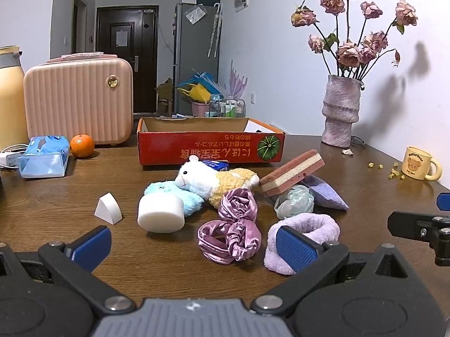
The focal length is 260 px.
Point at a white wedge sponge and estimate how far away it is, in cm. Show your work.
Location: (107, 207)
Endpoints: (99, 198), (115, 224)
Size in pixels = √((115 - 99)² + (224 - 198)²) = 31 px
Real size ≈ 4.3 cm
Distance from the camera = focal length · real size / size in pixels = 260 · 4.3 / 31 = 36.1 cm
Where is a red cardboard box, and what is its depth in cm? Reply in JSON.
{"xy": [209, 144], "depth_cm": 53.9}
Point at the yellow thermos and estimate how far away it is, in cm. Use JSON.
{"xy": [5, 95], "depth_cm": 56.1}
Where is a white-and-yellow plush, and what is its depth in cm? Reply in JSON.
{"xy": [213, 177], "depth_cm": 39.3}
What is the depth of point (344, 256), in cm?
8.0
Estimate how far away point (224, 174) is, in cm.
39.6
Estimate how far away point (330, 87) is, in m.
0.75
